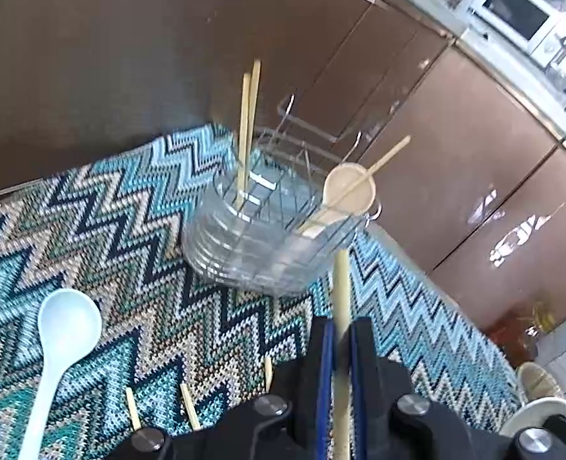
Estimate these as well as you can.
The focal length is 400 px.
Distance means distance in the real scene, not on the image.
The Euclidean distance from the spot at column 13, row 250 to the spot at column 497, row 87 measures 118.6 cm.
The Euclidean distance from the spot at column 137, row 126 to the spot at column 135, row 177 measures 7.9 cm.
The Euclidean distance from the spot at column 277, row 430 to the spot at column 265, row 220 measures 24.6 cm.
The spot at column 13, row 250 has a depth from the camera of 28.1 cm.
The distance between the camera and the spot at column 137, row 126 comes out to 44.4 cm.
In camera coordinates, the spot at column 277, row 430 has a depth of 7.9 cm.
